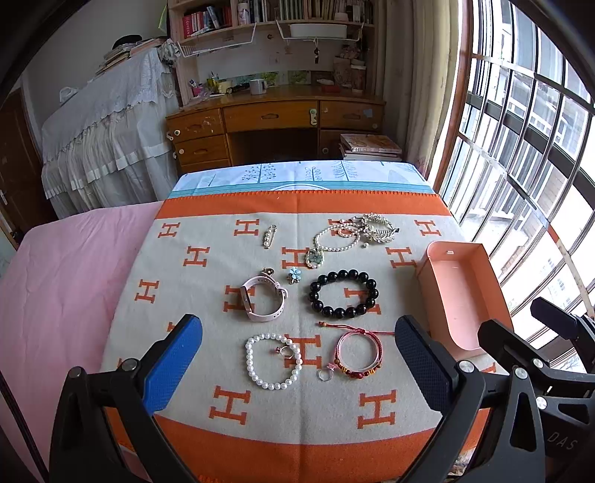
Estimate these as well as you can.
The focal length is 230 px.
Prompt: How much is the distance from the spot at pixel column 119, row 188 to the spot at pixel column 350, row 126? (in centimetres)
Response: 147.7 centimetres

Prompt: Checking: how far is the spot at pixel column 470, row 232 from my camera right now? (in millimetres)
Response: 772 millimetres

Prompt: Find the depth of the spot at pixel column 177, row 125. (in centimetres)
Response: 99.5 centimetres

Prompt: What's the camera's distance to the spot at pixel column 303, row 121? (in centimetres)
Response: 102.6 centimetres

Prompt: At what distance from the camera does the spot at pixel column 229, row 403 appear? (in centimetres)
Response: 22.0 centimetres

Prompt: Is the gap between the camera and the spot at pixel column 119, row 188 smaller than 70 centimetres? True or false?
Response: False

